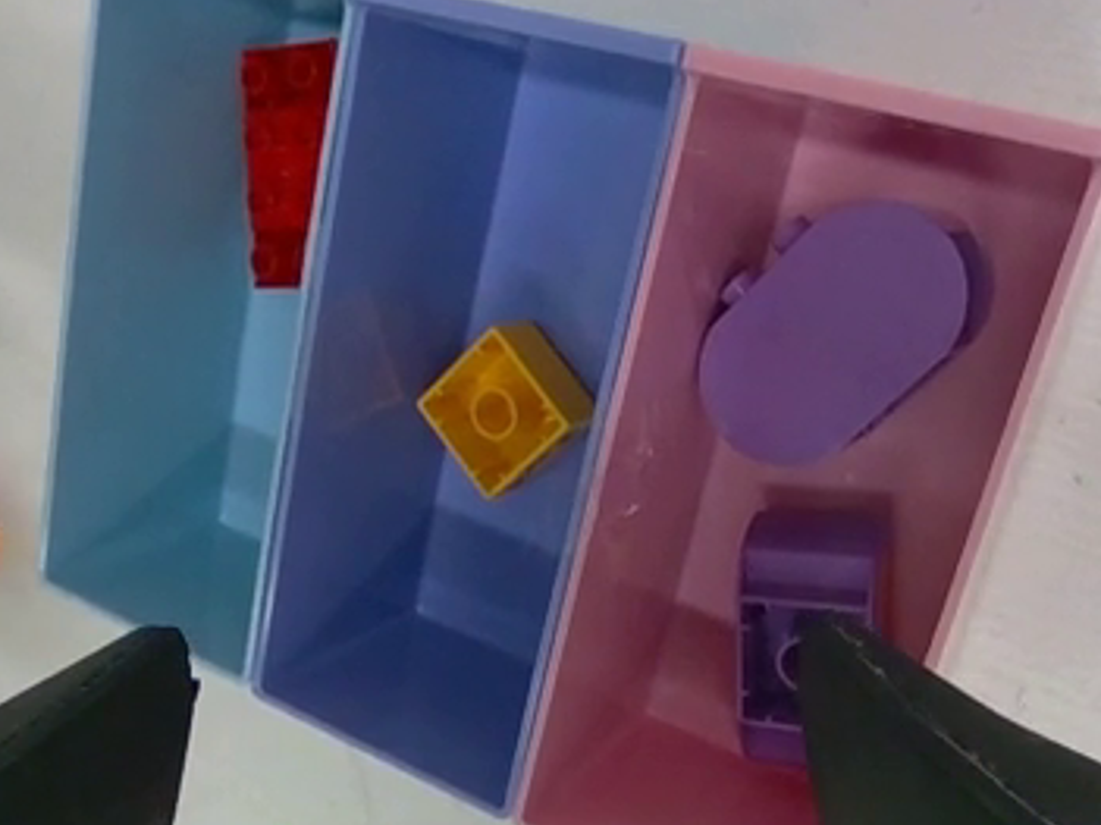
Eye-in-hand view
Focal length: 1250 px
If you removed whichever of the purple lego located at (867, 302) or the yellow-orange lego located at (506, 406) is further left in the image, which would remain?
the purple lego

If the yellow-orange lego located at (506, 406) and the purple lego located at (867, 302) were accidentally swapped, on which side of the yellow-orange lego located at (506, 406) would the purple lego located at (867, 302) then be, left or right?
left

